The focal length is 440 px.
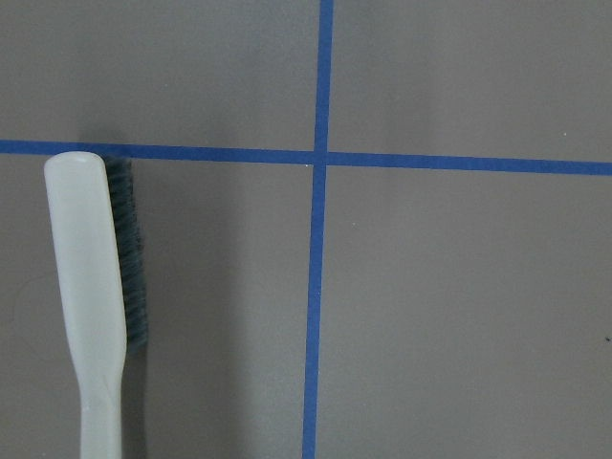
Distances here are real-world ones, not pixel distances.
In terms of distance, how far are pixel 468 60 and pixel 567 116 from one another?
0.287 feet

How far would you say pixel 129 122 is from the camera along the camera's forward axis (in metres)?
0.328

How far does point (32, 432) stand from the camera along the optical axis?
0.338 m

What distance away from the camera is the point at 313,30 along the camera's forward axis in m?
0.327

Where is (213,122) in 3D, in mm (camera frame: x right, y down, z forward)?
(-70, -78, 329)

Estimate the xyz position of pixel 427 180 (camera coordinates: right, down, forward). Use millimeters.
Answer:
(92, -36, 336)

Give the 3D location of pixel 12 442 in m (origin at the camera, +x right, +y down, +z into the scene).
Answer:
(-0.227, 0.165, 0.338)

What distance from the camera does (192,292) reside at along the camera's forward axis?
337mm

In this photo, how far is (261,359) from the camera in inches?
13.39

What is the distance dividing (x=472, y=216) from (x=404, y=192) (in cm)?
5.6

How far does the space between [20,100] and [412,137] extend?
29.2 centimetres

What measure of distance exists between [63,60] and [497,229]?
34.8cm

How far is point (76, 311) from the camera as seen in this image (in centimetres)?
28.7

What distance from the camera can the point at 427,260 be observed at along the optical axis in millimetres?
339

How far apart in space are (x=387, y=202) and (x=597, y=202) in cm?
16.2

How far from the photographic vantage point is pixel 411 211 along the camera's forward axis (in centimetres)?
33.7

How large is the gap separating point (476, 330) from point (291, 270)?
15.2 cm

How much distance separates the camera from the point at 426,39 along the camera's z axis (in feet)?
1.083
